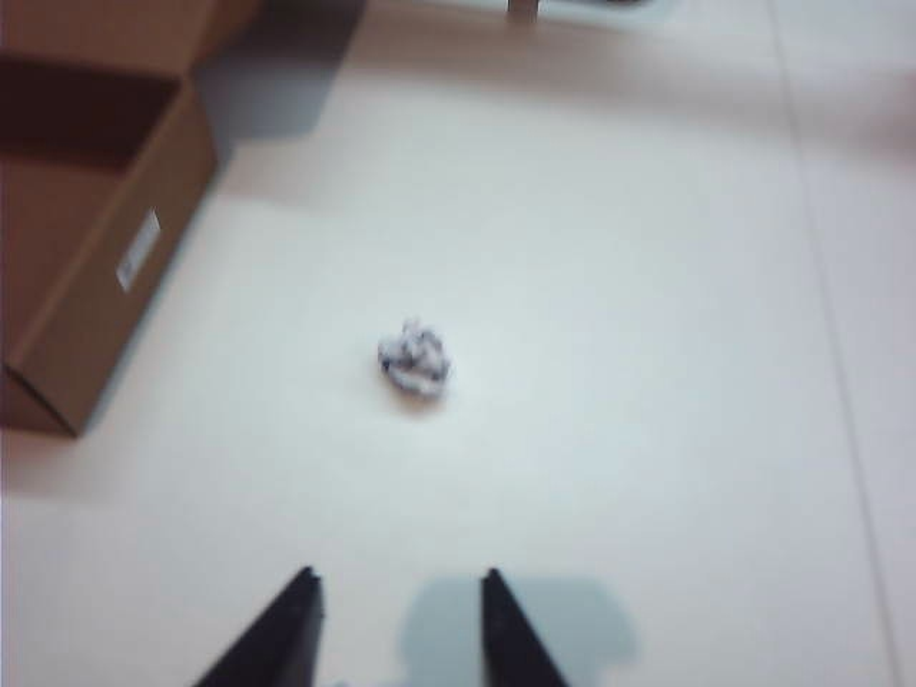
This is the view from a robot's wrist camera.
**Question:** Going 4.6 in along the direction the fingers point: short of the ball @ (412, 359) still? Yes or no?
**Answer:** yes

**Question:** Gripper pointing at the ball @ (412, 359) with under 1 in of offset from its axis? Yes or no?
**Answer:** no

